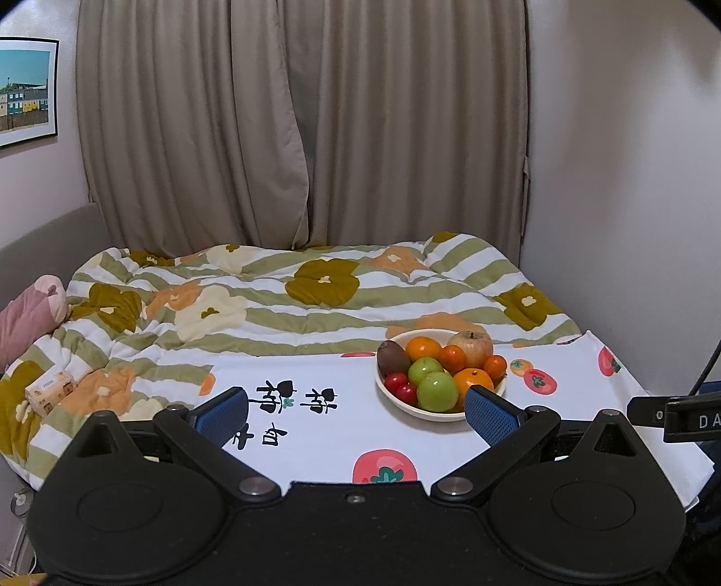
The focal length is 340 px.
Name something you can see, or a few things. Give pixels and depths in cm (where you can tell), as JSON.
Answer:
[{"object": "pink pillow", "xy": [23, 322]}, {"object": "bowl", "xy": [433, 414], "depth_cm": 40.0}, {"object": "tissue pack", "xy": [47, 390]}, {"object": "flowered striped quilt", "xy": [280, 298], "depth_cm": 109.7}]

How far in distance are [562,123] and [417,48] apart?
26.79 inches

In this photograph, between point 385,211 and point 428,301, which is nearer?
point 428,301

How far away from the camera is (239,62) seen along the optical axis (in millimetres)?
1023

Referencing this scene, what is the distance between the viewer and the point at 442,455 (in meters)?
0.385

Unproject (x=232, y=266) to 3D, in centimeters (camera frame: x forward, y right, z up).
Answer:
(134.5, -51.7, 19.7)

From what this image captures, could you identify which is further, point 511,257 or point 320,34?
point 511,257

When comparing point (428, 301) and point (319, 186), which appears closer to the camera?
point (428, 301)

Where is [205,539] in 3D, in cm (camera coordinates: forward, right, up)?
(4.3, -2.5, -3.8)

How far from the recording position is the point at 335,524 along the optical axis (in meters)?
0.052

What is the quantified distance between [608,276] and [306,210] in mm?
1183

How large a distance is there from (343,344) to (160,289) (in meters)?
0.805

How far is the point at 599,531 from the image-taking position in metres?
0.038

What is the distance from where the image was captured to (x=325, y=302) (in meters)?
1.082

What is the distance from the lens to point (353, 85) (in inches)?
45.99

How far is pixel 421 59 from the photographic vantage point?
1119 mm

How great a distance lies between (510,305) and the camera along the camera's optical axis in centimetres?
102.7

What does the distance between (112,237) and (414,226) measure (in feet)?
5.153
